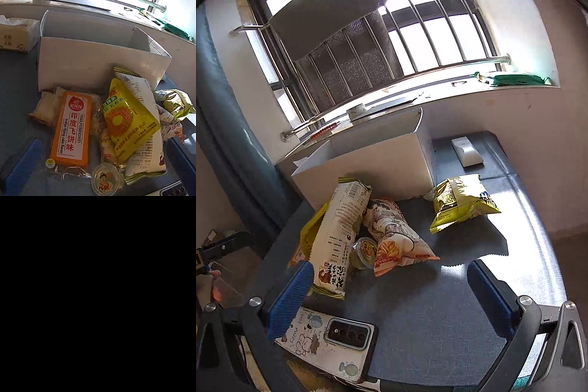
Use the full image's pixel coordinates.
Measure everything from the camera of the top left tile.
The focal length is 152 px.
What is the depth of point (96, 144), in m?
0.240
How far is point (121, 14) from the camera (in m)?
0.586
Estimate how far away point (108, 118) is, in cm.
23.0
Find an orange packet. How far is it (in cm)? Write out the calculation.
Position in the image: (71, 128)
Opposite edges: (56, 126), (89, 131)
Apparent span = √((89 − 56)² + (131 − 126)²) = 33 px
Actual span ≈ 5.0 cm
Distance from the camera = focal length × actual span / apparent span = 152 × 5.0 / 33 = 23.0 cm
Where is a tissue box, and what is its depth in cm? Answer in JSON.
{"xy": [14, 35], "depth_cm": 33.0}
